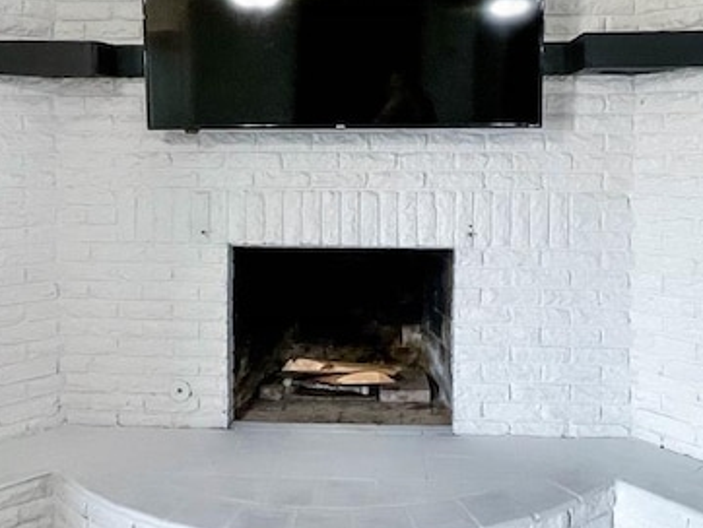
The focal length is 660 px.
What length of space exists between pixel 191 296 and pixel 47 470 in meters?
0.74

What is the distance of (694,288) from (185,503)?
5.82 feet

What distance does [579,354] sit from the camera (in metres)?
2.37

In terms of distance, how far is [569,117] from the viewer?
231 cm

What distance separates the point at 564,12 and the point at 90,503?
2.25m

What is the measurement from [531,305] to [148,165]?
4.89 feet

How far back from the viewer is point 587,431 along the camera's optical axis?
7.86 feet

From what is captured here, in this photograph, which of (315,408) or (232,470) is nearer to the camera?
(232,470)

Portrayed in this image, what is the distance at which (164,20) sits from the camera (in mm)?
2198

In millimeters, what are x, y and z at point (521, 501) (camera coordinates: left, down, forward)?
(-504, 703, 1976)

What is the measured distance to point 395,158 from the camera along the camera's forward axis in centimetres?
236

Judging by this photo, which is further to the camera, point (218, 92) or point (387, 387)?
point (387, 387)

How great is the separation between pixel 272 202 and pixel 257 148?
21 cm

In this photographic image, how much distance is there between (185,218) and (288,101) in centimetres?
60

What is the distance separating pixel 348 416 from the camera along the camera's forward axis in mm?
2590

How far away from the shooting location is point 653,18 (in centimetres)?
223

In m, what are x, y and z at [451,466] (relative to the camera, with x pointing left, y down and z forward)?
(-0.33, 0.66, 2.18)

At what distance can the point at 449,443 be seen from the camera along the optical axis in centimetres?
235

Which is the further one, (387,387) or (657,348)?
(387,387)

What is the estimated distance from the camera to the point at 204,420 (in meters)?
2.50

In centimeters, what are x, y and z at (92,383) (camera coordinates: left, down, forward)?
(98, 45, 252)
